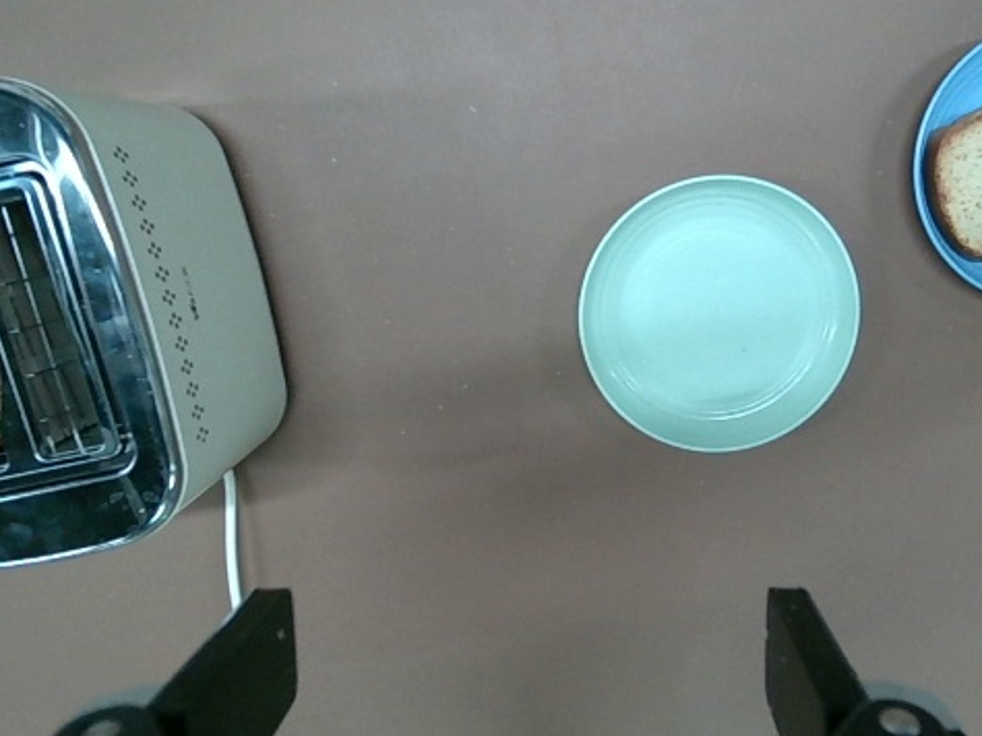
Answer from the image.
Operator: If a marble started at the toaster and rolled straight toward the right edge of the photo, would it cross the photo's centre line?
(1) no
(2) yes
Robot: 2
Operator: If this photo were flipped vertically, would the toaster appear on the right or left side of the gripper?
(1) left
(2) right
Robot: 1
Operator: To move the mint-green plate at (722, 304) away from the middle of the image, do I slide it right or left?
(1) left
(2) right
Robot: 2
